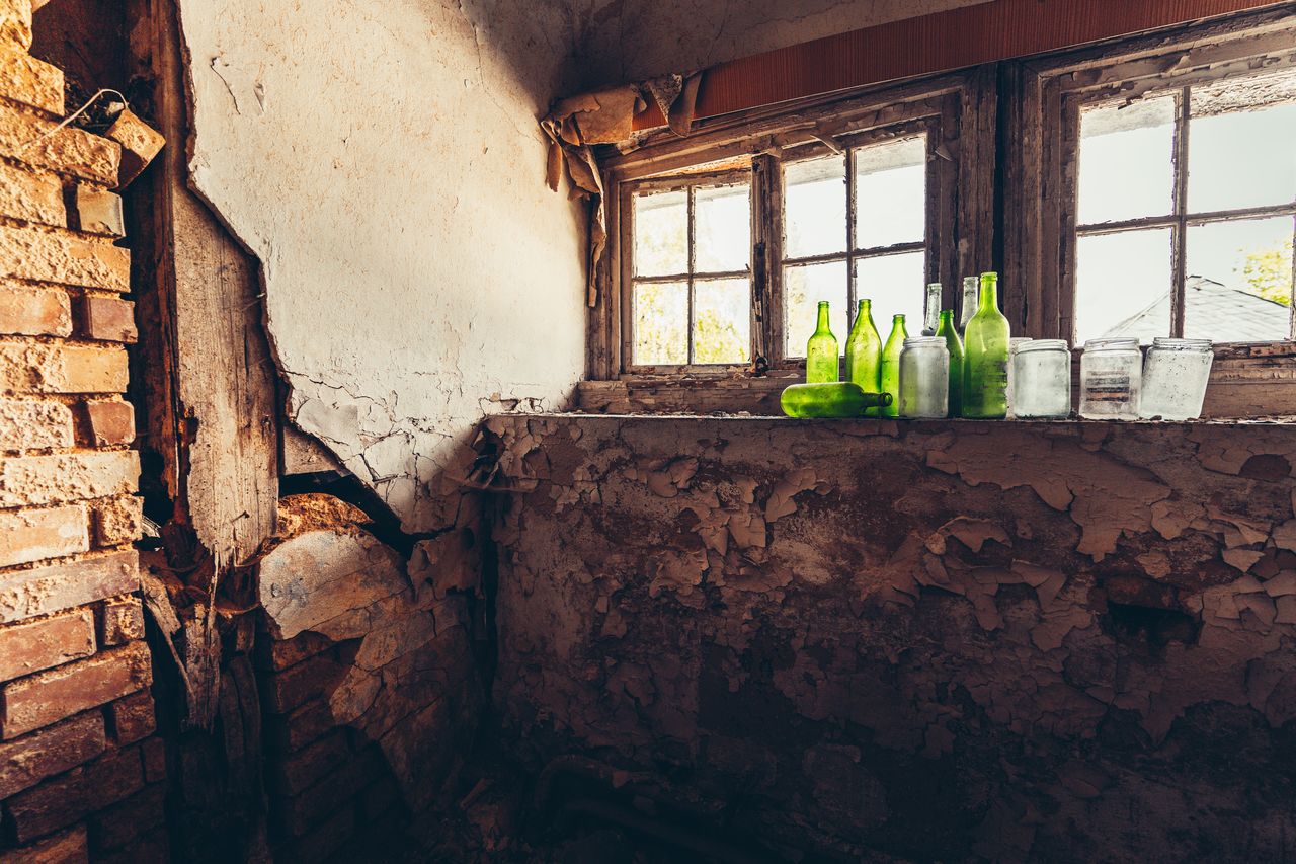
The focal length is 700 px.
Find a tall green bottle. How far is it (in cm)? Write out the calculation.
Position in the image: (986, 356)
Edge pixels: (984, 416), (989, 272)
Size in pixels = √((989 − 984)² + (416 − 272)²) = 144 px
True size ≈ 28.5 cm
Depth = focal length × true size ÷ size in pixels = 700 × 28.5 ÷ 144 = 138.5 cm
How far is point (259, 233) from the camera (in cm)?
128.1
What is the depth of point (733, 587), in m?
1.468
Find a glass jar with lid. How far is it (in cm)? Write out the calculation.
Position in the image: (924, 378)
Edge pixels: (923, 416), (925, 336)
Size in pixels = √((925 − 923)² + (416 − 336)²) = 80 px
True size ≈ 15.8 cm
Depth = focal length × true size ÷ size in pixels = 700 × 15.8 ÷ 80 = 138.2 cm
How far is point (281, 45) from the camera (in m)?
1.307
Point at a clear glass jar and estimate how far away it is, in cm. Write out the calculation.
Position in the image: (1176, 378)
Edge pixels: (1160, 416), (1191, 338)
Size in pixels = √((1191 − 1160)² + (416 − 338)²) = 84 px
True size ≈ 15.5 cm
Depth = focal length × true size ÷ size in pixels = 700 × 15.5 ÷ 84 = 129.2 cm
